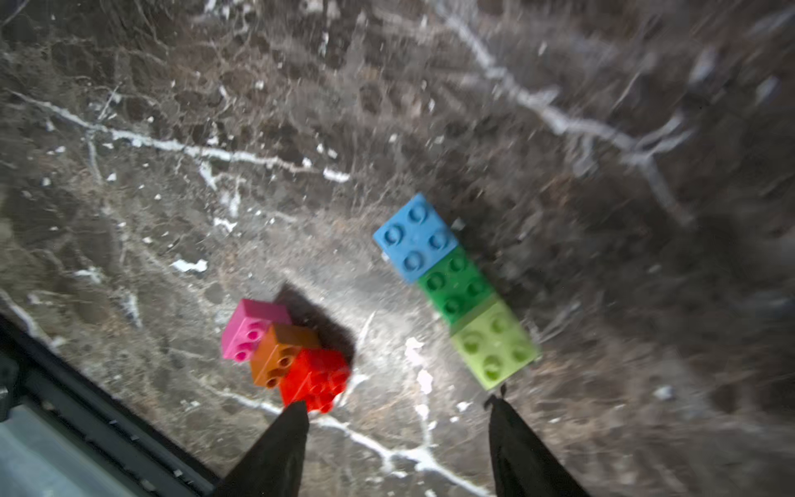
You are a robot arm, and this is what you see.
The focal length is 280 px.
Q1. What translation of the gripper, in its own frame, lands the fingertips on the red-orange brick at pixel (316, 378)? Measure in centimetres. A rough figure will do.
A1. 5cm left, then 5cm down, then 6cm forward.

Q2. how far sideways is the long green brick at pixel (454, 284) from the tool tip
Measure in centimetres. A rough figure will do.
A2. 3cm right.

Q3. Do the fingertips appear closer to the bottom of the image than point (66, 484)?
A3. No.

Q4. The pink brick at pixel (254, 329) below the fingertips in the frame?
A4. No.

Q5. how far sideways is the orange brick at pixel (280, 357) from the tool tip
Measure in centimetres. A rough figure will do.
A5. 7cm left.

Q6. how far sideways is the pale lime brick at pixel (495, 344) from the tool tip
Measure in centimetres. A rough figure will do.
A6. 5cm right.

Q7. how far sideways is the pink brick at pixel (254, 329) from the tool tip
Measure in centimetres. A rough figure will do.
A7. 9cm left.

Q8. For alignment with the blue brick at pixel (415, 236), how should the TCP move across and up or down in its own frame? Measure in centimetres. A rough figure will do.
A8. 1cm right, then 3cm up.

